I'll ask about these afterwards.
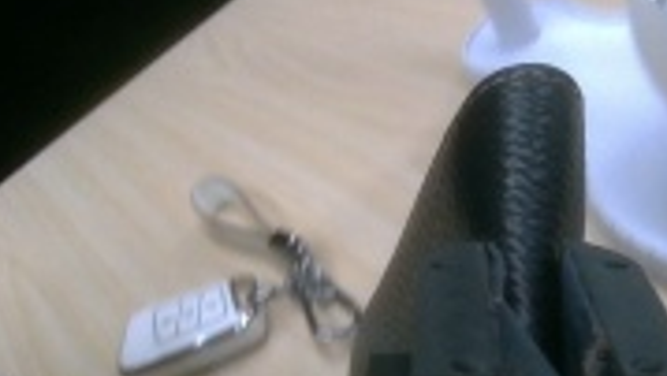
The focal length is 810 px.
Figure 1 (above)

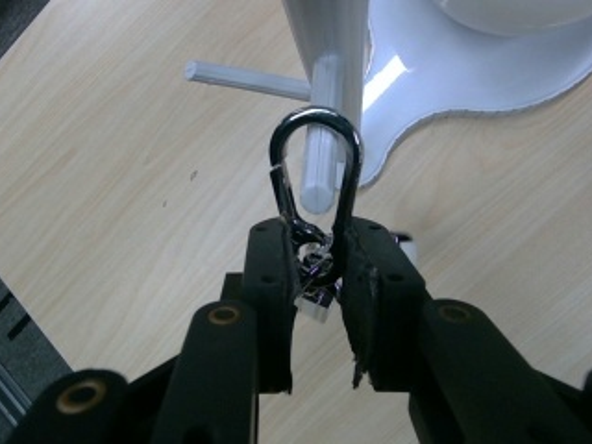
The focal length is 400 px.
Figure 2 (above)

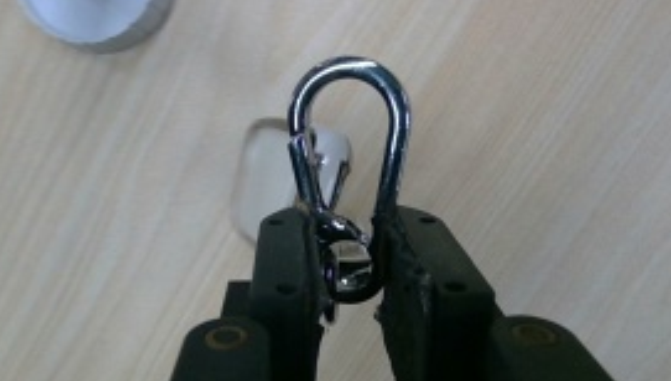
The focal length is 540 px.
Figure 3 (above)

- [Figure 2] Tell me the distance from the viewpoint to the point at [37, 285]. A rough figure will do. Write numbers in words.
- thirty-four centimetres
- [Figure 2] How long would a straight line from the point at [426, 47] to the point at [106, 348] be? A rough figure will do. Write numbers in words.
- thirty-four centimetres
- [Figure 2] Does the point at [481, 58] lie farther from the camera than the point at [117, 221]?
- no
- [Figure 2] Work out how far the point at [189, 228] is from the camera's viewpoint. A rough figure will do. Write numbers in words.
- thirty-one centimetres
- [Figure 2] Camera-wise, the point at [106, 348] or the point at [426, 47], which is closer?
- the point at [426, 47]
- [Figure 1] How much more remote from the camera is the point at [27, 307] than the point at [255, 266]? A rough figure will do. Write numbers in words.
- six centimetres
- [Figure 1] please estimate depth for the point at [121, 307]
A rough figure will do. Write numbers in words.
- forty centimetres
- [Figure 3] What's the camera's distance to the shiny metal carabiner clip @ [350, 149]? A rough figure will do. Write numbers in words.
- twenty-one centimetres
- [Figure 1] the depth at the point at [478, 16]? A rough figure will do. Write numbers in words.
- forty-four centimetres
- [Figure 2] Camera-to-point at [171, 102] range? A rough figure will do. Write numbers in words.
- thirty-two centimetres
